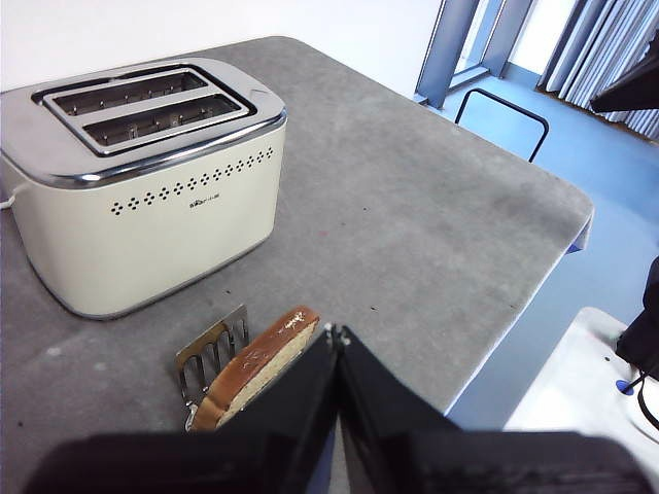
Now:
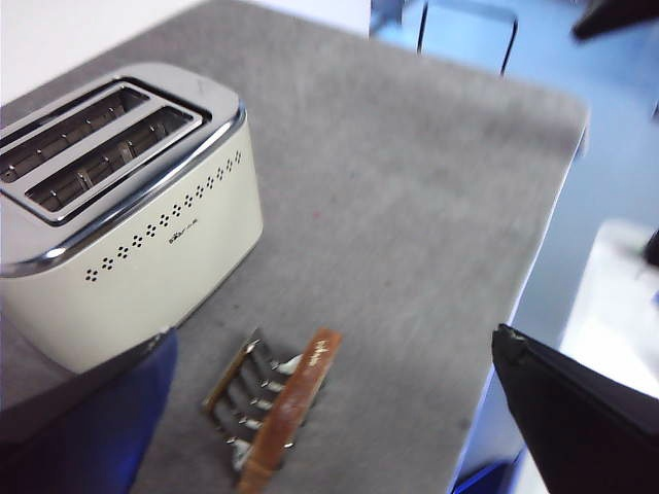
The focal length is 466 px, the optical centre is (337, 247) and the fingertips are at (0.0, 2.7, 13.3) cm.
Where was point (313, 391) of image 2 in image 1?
[282, 349]
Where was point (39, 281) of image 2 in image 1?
[72, 197]
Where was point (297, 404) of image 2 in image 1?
[264, 354]
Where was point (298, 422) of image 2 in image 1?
[261, 370]
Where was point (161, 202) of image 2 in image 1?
[193, 166]
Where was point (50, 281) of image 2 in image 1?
[81, 200]
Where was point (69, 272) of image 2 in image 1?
[99, 198]
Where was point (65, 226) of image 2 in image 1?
[107, 159]
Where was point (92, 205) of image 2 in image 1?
[134, 150]
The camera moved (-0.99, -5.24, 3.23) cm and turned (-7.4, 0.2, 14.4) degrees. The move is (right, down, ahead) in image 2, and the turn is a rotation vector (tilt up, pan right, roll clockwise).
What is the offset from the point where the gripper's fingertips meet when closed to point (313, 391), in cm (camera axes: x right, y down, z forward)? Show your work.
Match in image 1: (282, 349)
Lens distortion: small
With the camera's turn undone = (282, 349) rotated by (7.4, -0.2, -14.4) degrees = (301, 298)
Parallax in y = 298 - 391 = -93 px
Pixels from centre = 298 - 247 = 51 px
Depth = (focal length · move down - pixels from centre · move ahead) / parallax = (466 · (-5.24) - 51 · 3.23) / (-93) = (-2441.84 - 164.73) / (-93) = -2606.57 / (-93) = 28.0 cm
Right of the camera = (x - centre x) · depth / focal length = (313 - 337) · 28.0 / 466 = -1.4 cm
Down from the camera = (y - centre y) · depth / focal length = (391 - 247) · 28.0 / 466 = 8.7 cm
Offset = (right, down, depth) - fingertips = (-1.4, 8.7, 28.0) - (0.0, 2.7, 13.3) = (-1.4, 6.0, 14.7) cm
Between the fingers? no
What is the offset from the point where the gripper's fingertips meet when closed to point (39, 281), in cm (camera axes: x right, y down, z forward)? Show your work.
Match in image 1: (72, 197)
Lens distortion: small
With the camera's turn undone = (72, 197) rotated by (7.4, -0.2, -14.4) degrees = (55, 205)
Parallax in y = 205 - 281 = -76 px
Pixels from centre = 205 - 247 = -42 px
Depth = (focal length · move down - pixels from centre · move ahead) / parallax = (466 · (-5.24) - (-42) · 3.23) / (-76) = (-2441.84 - (-135.66)) / (-76) = -2306.18 / (-76) = 30.3 cm
Right of the camera ≈ -19.2 cm
Down from the camera ≈ 2.2 cm
Offset = (right, down, depth) - fingertips = (-19.2, 2.2, 30.3) - (0.0, 2.7, 13.3) = (-19.2, -0.5, 17.0) cm
Between the fingers? no
